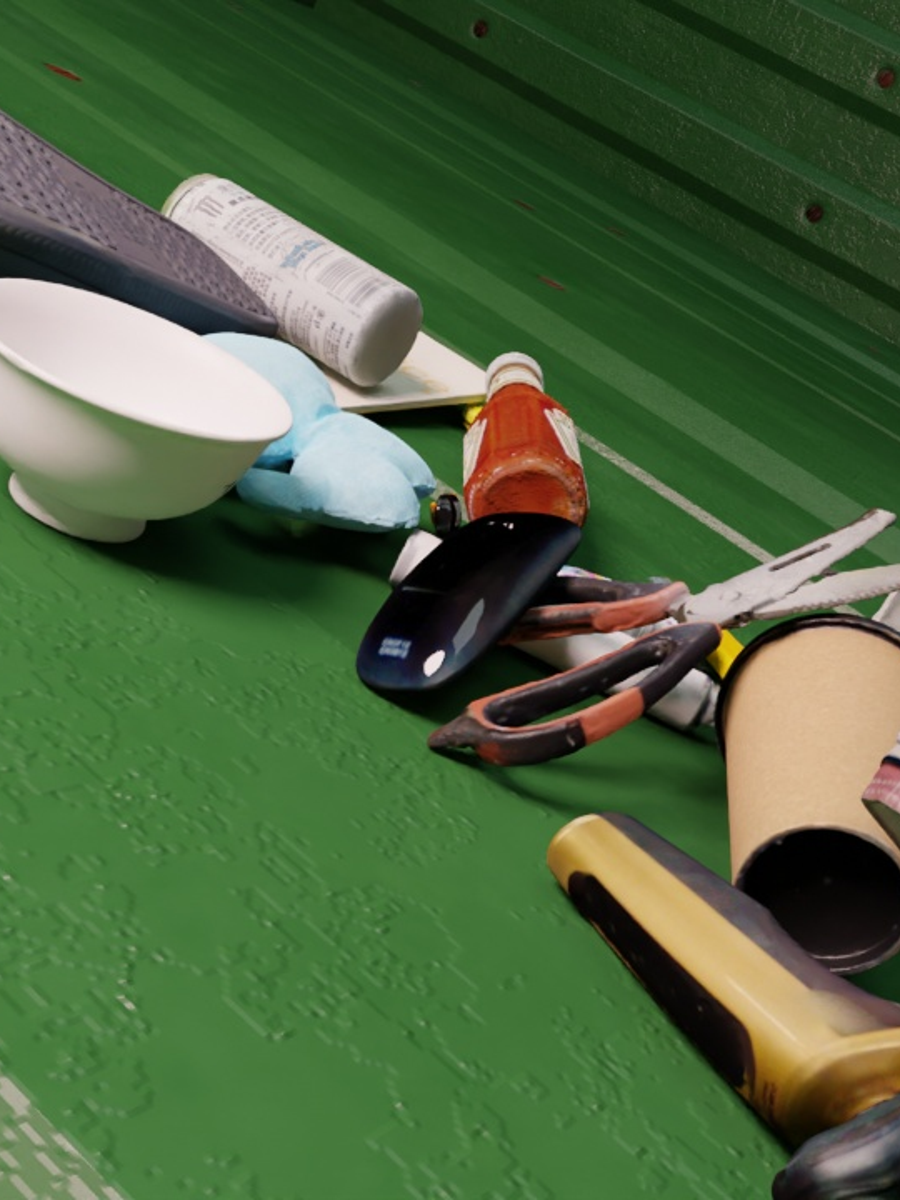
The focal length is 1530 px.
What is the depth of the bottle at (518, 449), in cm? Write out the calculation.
Edge pixels: (520, 352), (520, 513)
Physical size ~ 8.5 cm
Size in the image = 513 - 352 = 161 px
Depth = focal length * physical size / size in the image = 1530 * 8.5 / 161 = 80.8 cm
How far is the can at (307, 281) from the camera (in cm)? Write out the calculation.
Edge pixels: (163, 206), (408, 352)
Physical size ~ 15.4 cm
Size in the image = sqrt((408 - 163)**2 + (352 - 206)**2) = 285 px
Depth = focal length * physical size / size in the image = 1530 * 15.4 / 285 = 82.7 cm
